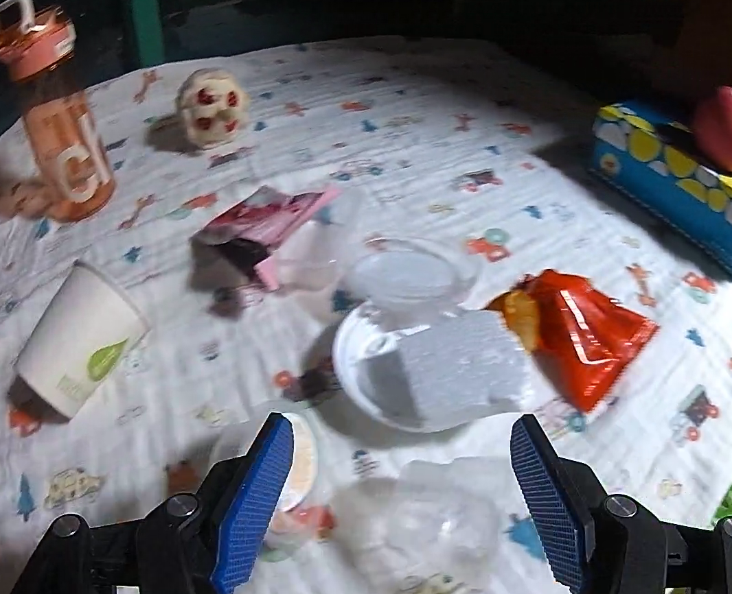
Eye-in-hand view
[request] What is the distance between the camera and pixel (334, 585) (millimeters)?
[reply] About 169 millimeters.
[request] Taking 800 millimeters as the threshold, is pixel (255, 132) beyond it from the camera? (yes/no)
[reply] No.
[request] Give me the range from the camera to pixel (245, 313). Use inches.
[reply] About 11.0 inches.
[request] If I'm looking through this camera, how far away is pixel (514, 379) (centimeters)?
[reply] About 19.2 centimeters.
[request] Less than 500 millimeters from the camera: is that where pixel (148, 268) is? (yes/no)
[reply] Yes.
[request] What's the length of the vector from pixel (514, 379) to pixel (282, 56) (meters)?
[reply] About 0.607 meters.
